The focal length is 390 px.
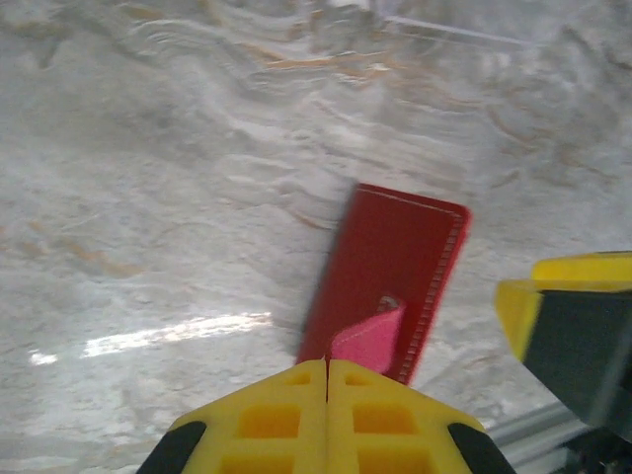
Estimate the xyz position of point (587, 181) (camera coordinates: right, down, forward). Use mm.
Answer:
(194, -41, 280)

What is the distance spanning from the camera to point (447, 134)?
8.79 inches

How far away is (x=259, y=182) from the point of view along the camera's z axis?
18.8cm

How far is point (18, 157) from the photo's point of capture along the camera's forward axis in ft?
0.490

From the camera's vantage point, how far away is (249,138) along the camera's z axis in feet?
0.596

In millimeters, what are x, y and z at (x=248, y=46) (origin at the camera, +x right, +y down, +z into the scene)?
(-32, -85, 172)

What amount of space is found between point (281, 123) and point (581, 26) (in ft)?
0.682

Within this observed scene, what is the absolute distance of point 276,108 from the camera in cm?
18.3

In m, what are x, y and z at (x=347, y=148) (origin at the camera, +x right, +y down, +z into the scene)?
(0.014, -0.046, 0.202)

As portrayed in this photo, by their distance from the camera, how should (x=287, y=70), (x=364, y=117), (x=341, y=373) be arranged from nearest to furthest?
(x=341, y=373) → (x=287, y=70) → (x=364, y=117)

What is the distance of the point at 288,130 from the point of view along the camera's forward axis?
0.188 m

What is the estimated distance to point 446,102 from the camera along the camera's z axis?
218 mm

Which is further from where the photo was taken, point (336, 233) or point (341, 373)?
point (336, 233)

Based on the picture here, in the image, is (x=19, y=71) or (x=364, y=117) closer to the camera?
(x=19, y=71)

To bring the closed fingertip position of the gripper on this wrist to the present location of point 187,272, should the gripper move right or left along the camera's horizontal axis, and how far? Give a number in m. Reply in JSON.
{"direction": "left", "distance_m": 0.065}

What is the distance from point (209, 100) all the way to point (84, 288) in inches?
3.94

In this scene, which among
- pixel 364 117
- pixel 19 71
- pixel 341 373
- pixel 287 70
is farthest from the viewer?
pixel 364 117

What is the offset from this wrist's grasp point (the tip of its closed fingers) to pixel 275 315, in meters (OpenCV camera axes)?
(-0.026, 0.007, 0.116)

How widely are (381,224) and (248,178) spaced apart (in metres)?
0.067

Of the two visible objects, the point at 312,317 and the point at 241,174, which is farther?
the point at 312,317

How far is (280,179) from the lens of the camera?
0.630 feet

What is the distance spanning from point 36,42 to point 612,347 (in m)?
0.246

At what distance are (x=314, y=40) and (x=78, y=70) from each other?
101 mm

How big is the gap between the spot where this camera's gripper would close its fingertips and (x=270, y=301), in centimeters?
11.6

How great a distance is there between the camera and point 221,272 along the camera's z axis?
19.2 cm

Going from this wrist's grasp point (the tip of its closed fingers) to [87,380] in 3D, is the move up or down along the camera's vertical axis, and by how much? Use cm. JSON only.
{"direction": "down", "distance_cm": 3.2}

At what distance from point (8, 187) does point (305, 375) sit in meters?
0.146
